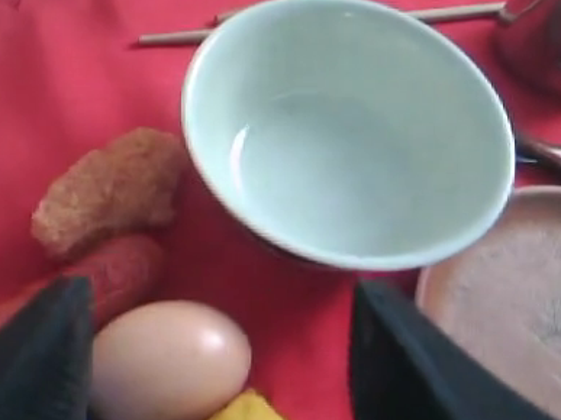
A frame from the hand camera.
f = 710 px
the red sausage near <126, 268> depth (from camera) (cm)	25
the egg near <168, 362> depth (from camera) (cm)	23
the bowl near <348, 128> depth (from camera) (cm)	32
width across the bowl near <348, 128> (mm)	127
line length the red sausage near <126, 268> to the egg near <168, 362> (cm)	4
